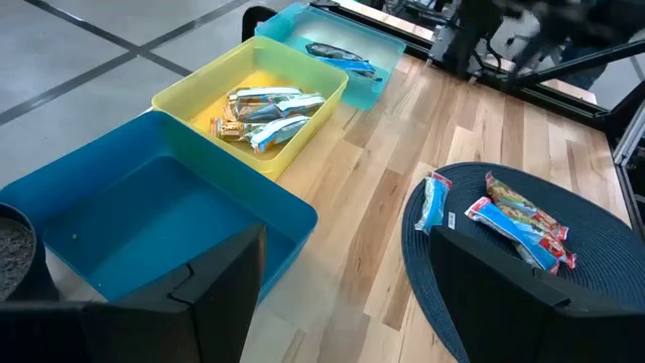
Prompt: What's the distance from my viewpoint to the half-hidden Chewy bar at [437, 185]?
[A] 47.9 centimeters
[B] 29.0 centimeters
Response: A

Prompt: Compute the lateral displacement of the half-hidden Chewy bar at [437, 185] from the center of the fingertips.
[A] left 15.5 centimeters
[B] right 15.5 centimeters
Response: B

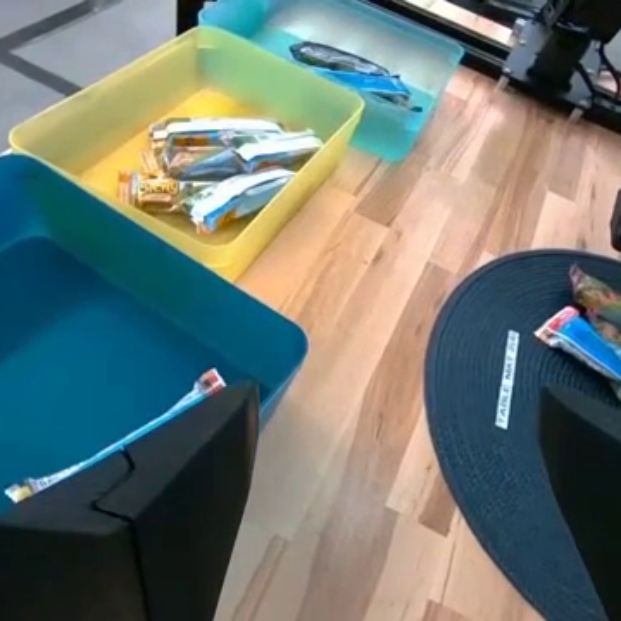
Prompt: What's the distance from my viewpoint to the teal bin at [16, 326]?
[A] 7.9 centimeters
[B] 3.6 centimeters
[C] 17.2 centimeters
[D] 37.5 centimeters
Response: D

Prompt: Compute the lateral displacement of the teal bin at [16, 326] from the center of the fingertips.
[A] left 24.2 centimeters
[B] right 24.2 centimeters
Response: A

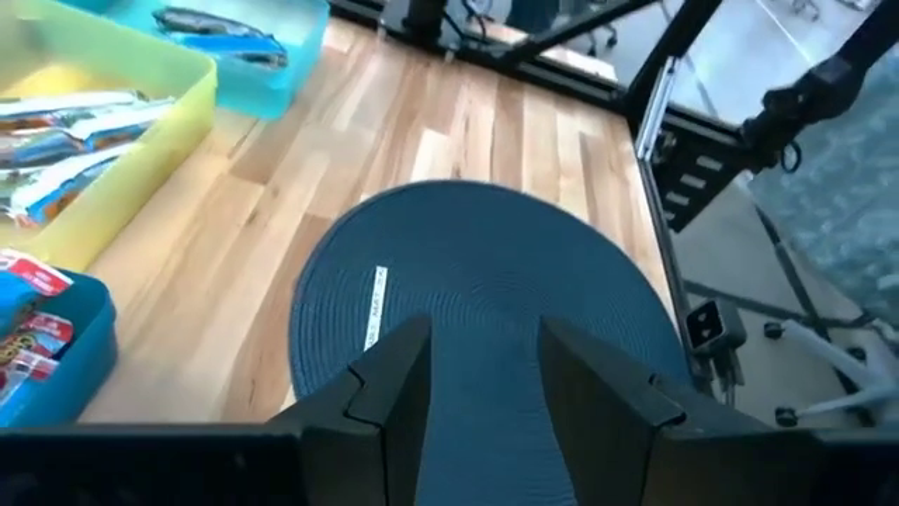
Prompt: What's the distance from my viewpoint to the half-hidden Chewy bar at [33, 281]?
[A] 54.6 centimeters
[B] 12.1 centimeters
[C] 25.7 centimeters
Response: C

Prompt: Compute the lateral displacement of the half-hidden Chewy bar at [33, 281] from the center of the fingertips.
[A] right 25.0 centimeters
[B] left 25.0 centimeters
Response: B

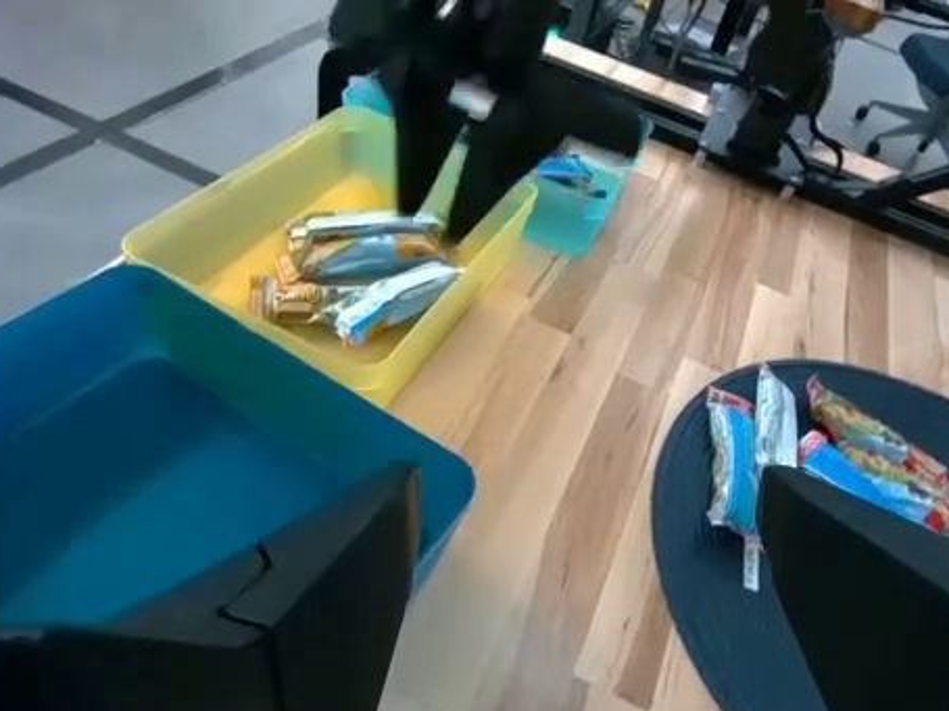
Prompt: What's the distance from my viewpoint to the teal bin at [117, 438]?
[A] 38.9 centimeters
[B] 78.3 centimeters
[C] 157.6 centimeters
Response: A

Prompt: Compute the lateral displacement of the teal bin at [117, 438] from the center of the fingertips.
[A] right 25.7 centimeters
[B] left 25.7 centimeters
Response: B

